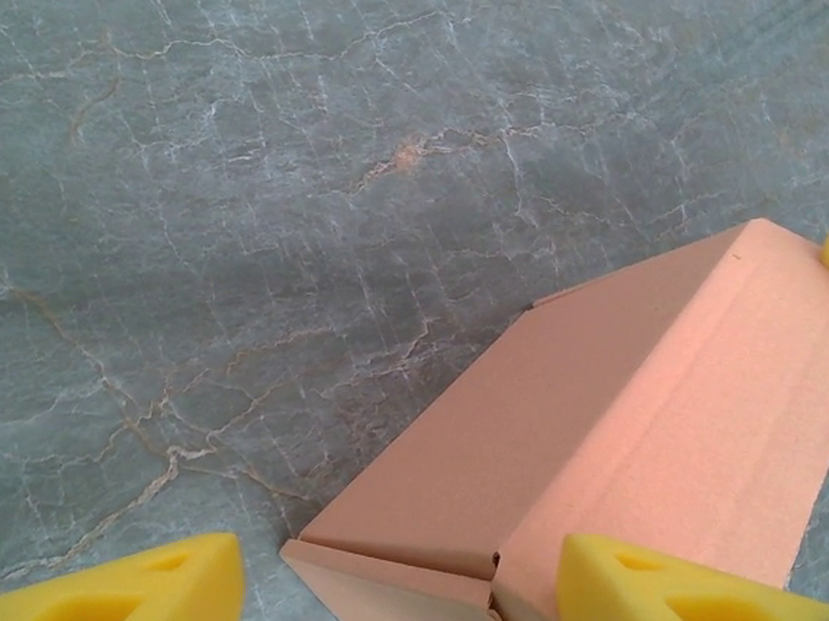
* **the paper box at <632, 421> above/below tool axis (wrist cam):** Up by 0.6 cm
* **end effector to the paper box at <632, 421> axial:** 3.2 cm
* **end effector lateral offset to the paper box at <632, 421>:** Right by 4.9 cm
